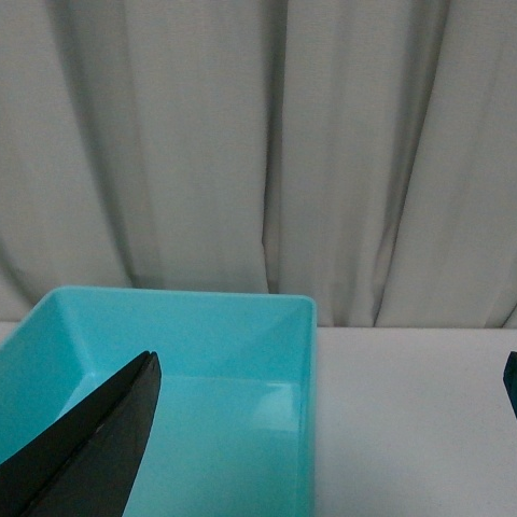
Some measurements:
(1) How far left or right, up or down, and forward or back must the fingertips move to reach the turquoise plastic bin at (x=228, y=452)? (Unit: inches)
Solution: 2.3 in to the left / 10.0 in down / 6.3 in forward
